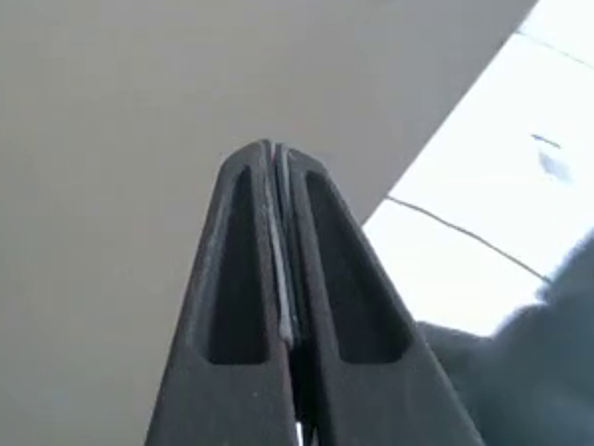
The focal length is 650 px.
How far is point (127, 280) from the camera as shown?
433 millimetres

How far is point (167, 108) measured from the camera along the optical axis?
0.339 metres

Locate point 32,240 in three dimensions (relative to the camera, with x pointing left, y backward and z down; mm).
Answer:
(176, -410, 12)

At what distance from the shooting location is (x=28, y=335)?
48.2cm

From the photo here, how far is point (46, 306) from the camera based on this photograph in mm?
457

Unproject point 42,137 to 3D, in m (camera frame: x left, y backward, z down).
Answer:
(0.145, -0.351, -0.048)

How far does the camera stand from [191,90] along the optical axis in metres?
0.333

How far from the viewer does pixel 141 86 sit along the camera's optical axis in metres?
0.330

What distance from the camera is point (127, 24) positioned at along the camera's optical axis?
1.000 ft

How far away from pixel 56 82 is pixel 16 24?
0.036 metres

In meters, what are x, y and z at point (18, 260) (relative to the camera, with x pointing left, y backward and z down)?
(0.191, -0.423, 0.026)

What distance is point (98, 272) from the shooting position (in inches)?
16.96

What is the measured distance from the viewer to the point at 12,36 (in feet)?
0.999
